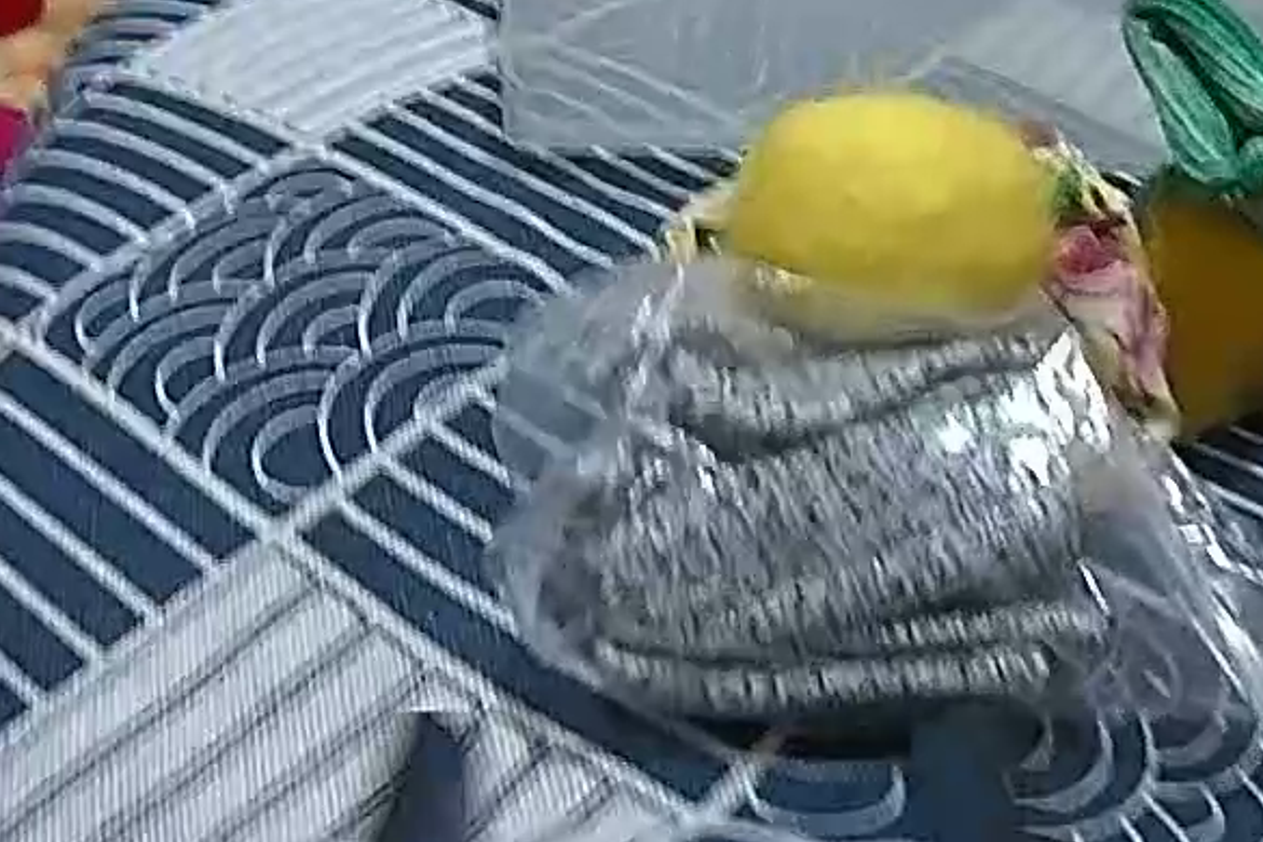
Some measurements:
Question: Would cropping away the right half of the photo leave the yellow felt ball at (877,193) in it?
Answer: No

Question: Would the yellow felt ball have to move leftward in the picture to reach its centre?
Answer: Yes

